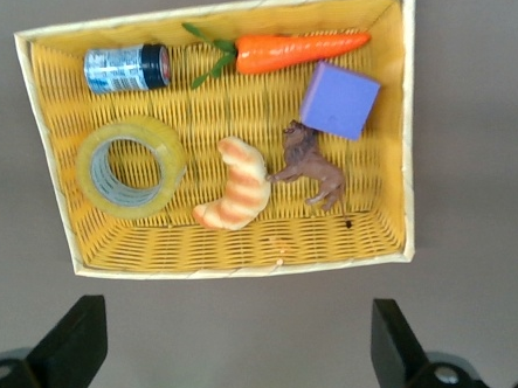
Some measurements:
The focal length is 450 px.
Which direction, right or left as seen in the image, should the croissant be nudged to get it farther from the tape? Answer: Right
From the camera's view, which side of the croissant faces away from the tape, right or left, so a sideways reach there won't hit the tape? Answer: Right
